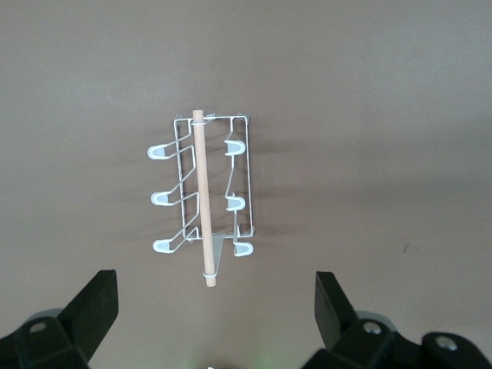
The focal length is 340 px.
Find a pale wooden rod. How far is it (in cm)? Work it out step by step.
Position in the image: (204, 203)
Edges: (198, 110), (210, 287)
Size in pixels = √((210 − 198)² + (287 − 110)²) = 177 px
Real size ≈ 24.9 cm
Depth = focal length × real size ÷ size in pixels = 340 × 24.9 ÷ 177 = 47.8 cm
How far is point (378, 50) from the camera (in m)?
0.589
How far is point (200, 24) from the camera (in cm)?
58.9
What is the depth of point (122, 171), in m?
0.635
